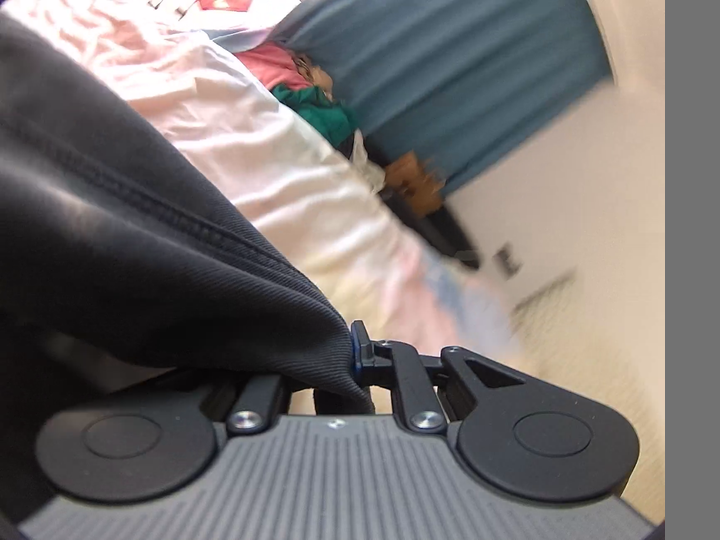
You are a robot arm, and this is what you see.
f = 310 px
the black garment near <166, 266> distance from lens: 6cm
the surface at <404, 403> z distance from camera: 6cm
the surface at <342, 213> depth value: 47cm
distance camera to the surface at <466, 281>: 85cm
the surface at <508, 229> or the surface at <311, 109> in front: the surface at <311, 109>
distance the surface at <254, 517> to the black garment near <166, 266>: 5cm
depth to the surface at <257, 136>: 36cm
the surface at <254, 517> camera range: 3cm
